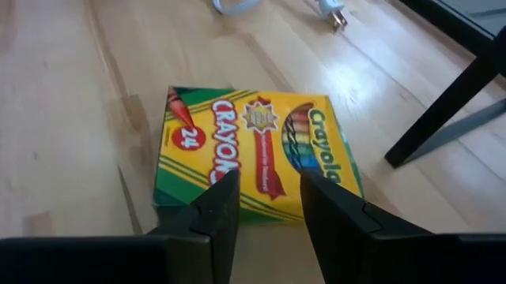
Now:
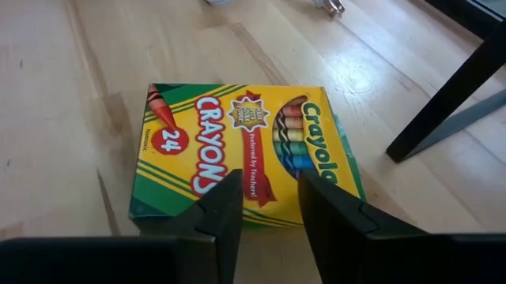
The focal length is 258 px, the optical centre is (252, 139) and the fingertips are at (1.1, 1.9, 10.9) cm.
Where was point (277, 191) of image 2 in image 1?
[286, 187]
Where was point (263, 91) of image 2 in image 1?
[273, 97]
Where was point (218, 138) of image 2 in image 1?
[232, 137]
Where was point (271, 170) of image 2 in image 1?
[281, 167]
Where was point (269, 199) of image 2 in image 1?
[279, 194]
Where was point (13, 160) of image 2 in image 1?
[40, 154]
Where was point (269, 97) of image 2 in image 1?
[278, 103]
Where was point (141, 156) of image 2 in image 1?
[163, 151]
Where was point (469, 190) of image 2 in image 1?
[461, 196]
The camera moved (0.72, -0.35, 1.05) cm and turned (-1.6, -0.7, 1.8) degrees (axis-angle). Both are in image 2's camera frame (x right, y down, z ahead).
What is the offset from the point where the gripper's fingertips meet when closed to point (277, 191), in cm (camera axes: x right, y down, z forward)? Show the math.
In image 1: (286, 187)
Lens distortion: small
With the camera's turn undone = (286, 187) rotated by (1.6, 0.7, -1.8) degrees = (290, 179)
Disparity in x = 290 - 277 = 13 px
Pixels from centre = 290 - 252 = 38 px
Depth = (focal length × move right - pixels from centre × move ahead) / disparity = (258 × 0.72 - 38 × 1.05) / 13 = (185.76 - 39.9) / 13 = 145.86 / 13 = 11.2 cm
Right of the camera = (x - centre x) × depth / focal length = (277 - 252) × 11.2 / 258 = 1.1 cm
Down from the camera = (y - centre y) × depth / focal length = (191 - 139) × 11.2 / 258 = 2.3 cm
From the fingertips = (right, down, depth) - fingertips = (1.1, 2.3, 11.2) - (1.1, 1.9, 10.9) = (0.0, 0.4, 0.3) cm
Between the fingers? yes
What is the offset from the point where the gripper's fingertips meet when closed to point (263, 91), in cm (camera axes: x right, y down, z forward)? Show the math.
In image 1: (273, 97)
Lens distortion: small
With the camera's turn undone = (273, 97) rotated by (1.6, 0.7, -1.8) degrees = (275, 89)
Disparity in x = 275 - 263 = 12 px
Pixels from centre = 275 - 252 = 23 px
Depth = (focal length × move right - pixels from centre × move ahead) / disparity = (258 × 0.72 - 23 × 1.05) / 12 = (185.76 - 24.15) / 12 = 161.61 / 12 = 13.5 cm
Right of the camera = (x - centre x) × depth / focal length = (263 - 252) × 13.5 / 258 = 0.6 cm
Down from the camera = (y - centre y) × depth / focal length = (91 - 139) × 13.5 / 258 = -2.5 cm
From the fingertips = (right, down, depth) - fingertips = (0.6, -2.5, 13.5) - (1.1, 1.9, 10.9) = (-0.5, -4.4, 2.6) cm
Between the fingers? no
